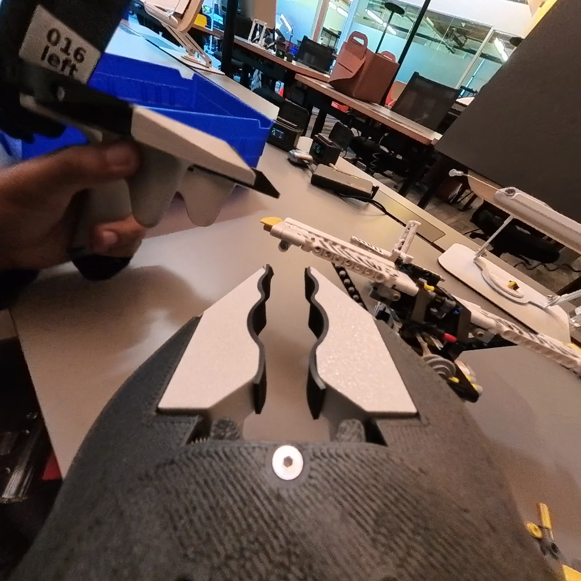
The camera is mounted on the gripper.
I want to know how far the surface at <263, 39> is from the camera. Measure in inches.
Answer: Depth: 86.9 in.
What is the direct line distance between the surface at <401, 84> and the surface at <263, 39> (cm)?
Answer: Close to 161.3 cm.
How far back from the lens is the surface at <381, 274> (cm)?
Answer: 17.6 cm from the camera.
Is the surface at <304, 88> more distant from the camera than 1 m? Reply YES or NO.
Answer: YES
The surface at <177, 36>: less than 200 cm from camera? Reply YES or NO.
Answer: YES
